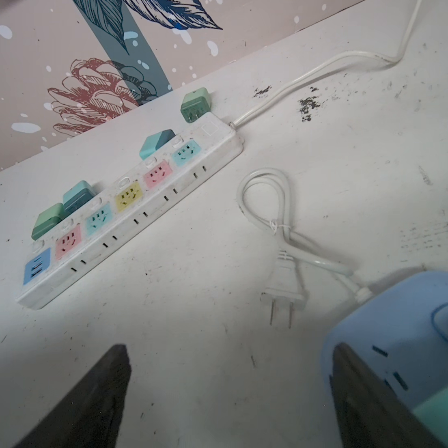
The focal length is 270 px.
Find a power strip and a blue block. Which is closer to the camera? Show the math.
Power strip: pixel (126, 207), depth ≈ 31.2 cm
Blue block: pixel (154, 142), depth ≈ 38.9 cm
Comparison: 31.2 < 38.9
Closer: power strip
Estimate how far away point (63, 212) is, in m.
0.389
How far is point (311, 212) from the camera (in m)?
0.246
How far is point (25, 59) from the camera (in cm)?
55.0
